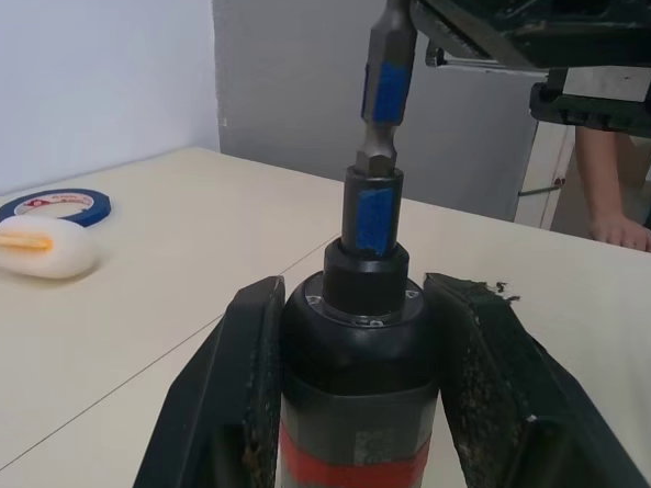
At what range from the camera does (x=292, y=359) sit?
0.080 meters

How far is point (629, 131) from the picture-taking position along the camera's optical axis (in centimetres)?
10.4

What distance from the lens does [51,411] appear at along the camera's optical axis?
0.777 ft

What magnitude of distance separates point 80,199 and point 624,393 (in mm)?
548

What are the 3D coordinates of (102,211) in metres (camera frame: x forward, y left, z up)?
(0.468, 0.243, 0.036)

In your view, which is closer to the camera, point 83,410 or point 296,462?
point 296,462

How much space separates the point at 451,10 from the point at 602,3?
0.024 meters

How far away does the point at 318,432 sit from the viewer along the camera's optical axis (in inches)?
3.21

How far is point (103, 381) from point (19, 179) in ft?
1.469

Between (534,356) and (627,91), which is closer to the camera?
(534,356)

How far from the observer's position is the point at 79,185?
565mm

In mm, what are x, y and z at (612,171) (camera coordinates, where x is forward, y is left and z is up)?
(801, -531, 135)

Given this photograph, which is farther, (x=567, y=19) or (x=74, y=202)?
(x=74, y=202)

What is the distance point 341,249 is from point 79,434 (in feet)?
0.730

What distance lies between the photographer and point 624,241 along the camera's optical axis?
2.578 ft

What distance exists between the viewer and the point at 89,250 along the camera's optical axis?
366mm

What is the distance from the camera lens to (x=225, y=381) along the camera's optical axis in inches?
2.46

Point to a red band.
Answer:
(355,472)
